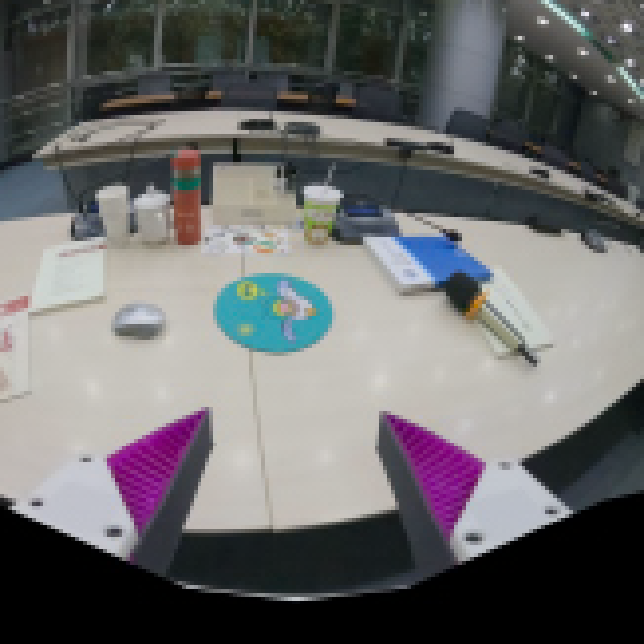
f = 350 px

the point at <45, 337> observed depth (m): 0.482
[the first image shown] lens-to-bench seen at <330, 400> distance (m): 0.515
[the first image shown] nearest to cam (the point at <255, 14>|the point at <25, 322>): point at <25, 322>
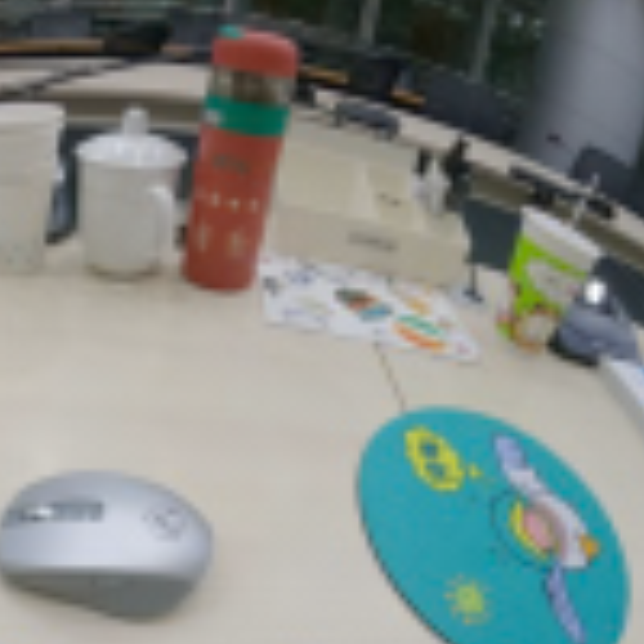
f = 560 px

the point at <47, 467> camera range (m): 0.268
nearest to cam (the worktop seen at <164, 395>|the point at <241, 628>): point at <241, 628>
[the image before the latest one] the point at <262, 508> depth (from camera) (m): 0.375
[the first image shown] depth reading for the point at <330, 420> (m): 0.489
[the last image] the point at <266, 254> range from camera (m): 0.574
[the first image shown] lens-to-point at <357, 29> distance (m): 4.058
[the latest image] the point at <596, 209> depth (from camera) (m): 1.883
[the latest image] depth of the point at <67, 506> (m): 0.215
